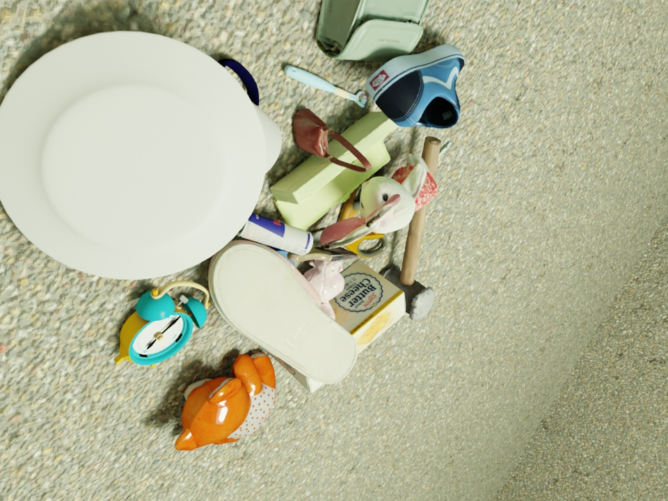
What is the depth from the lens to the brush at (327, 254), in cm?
88.7
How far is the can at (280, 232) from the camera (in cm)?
80.3
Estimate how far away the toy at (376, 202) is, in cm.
88.6
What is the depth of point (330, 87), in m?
0.77
